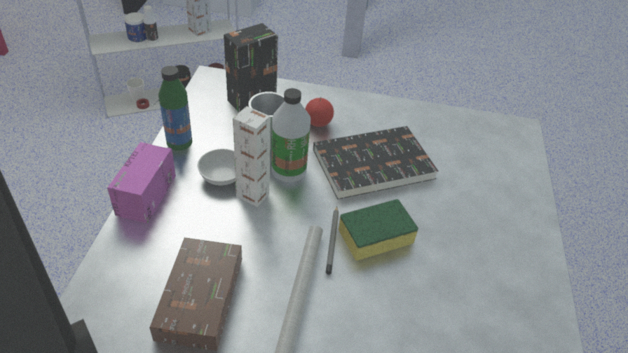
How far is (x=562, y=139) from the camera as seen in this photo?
251.6cm

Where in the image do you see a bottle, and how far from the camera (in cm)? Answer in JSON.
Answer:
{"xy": [290, 138], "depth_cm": 96.7}

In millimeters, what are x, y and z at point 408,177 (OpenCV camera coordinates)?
(179, 2, 1044)

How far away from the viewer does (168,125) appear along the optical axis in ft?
3.423

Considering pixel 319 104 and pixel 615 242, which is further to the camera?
pixel 615 242

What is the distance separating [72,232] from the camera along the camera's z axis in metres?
1.955

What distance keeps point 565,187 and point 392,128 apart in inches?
57.19

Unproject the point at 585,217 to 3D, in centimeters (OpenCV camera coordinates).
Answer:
(107.1, 16.2, 217.2)

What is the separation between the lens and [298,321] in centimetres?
81.2

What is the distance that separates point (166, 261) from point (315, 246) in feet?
0.802

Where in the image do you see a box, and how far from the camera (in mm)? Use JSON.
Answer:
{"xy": [251, 155], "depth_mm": 910}

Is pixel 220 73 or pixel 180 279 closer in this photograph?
pixel 180 279

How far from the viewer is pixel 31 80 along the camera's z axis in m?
2.569

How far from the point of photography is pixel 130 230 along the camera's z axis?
0.938 m

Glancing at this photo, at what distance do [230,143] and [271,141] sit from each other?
10.8 cm

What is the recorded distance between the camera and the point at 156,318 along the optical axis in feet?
2.555

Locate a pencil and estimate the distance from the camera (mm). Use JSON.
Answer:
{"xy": [332, 241], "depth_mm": 936}

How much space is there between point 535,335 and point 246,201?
0.526 m

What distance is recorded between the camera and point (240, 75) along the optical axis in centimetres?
111.0
